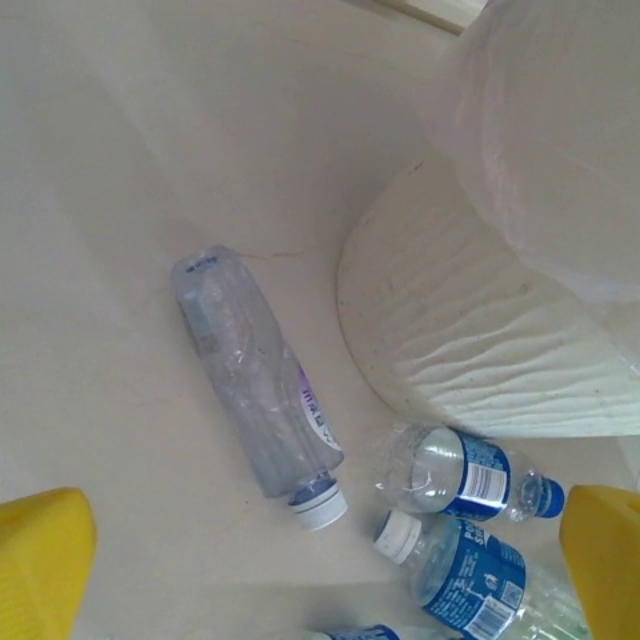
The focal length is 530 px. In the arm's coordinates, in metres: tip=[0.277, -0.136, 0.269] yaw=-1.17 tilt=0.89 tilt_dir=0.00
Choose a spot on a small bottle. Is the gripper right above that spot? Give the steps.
Small bottle: pixel (259, 380)
Spot straight below the gripper: (147, 513)
Offset right in the picture ≈ 0.051 m
Offset up in the picture ≈ 0.074 m
Picture right, in the arm's axes = (cos(yaw), sin(yaw)) = (cos(-1.17), sin(-1.17)) = (0.390, -0.921)
Picture up, in the arm's axes = (-sin(yaw), cos(yaw)) = (0.921, 0.390)
Move = offset right × picture right + offset up × picture up = 0.051 × (0.390, -0.921) + 0.074 × (0.921, 0.390) = (0.088, -0.018) m
Target = tip + move = (0.277, -0.136) + (0.088, -0.018) = (0.365, -0.154) m
Length of the move = √(0.088² + (-0.018)²) = 0.090 m
Lined up (within 0.02 m)? 0.090 ≥ 0.02, so no
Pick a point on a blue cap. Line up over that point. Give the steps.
Blue cap: pixel (552, 500)
Spot straight below the gripper: (147, 513)
Offset right in the picture ≈ 0.282 m
Offset up in the picture ≈ 0.005 m
Picture right, in the arm's axes = (cos(yaw), sin(yaw)) = (cos(-1.17), sin(-1.17)) = (0.390, -0.921)
Picture up, in the arm's axes = (-sin(yaw), cos(yaw)) = (0.921, 0.390)
Move = offset right × picture right + offset up × picture up = 0.282 × (0.390, -0.921) + 0.005 × (0.921, 0.390) = (0.115, -0.258) m
Target = tip + move = (0.277, -0.136) + (0.115, -0.258) = (0.392, -0.394) m
Length of the move = √(0.115² + (-0.258)²) = 0.282 m
Lined up already (within 0.02 m)? 0.282 ≥ 0.02, so no
